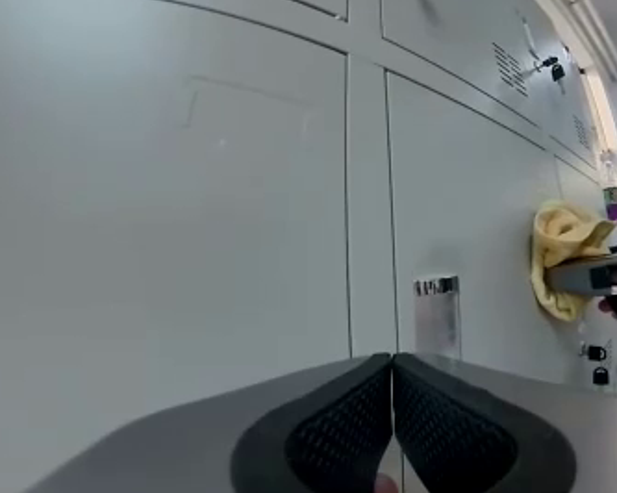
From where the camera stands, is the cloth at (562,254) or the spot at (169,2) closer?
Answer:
The spot at (169,2).
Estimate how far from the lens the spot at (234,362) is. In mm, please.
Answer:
124 millimeters.
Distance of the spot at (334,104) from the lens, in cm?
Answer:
15 centimeters.
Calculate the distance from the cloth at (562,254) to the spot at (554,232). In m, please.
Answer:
0.03 meters.
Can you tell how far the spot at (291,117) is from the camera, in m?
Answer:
0.14 meters.
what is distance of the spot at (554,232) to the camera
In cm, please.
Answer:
20 centimeters.
